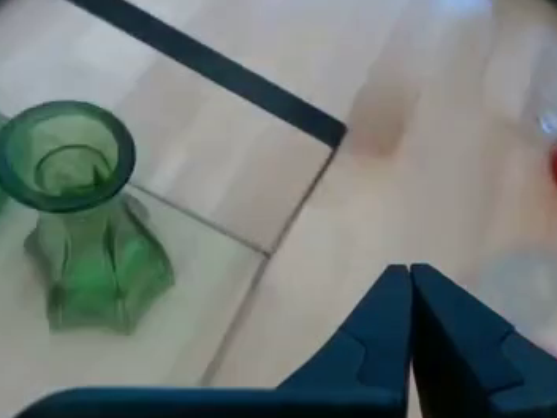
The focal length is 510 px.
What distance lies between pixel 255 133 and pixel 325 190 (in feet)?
0.211

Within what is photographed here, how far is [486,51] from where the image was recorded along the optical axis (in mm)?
457

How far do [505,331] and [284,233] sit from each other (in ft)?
0.917

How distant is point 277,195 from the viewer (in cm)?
35.7

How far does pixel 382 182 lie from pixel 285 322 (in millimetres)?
128

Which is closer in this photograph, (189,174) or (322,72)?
(189,174)

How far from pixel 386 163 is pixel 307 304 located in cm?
12.8

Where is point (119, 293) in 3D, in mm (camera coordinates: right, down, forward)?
(-73, 39, 254)

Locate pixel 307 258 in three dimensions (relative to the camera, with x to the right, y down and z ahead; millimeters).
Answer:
(21, 33, 344)

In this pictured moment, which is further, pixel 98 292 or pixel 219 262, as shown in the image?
pixel 219 262

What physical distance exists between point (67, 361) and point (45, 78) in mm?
194

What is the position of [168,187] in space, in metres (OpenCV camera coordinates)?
(-0.069, -0.014, 0.345)

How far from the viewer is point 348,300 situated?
0.338m

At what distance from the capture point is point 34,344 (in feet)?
0.842

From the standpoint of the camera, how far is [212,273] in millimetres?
284

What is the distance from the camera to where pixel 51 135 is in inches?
6.61

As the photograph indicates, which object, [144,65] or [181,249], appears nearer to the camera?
[181,249]

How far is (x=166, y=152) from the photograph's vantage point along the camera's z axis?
35.4 cm

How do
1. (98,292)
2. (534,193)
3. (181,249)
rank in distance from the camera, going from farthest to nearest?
(534,193) > (181,249) > (98,292)

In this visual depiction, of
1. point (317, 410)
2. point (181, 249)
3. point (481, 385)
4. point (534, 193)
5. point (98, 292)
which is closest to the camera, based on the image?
point (317, 410)

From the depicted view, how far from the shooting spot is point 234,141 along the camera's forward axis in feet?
1.205

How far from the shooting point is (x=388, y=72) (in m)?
0.422
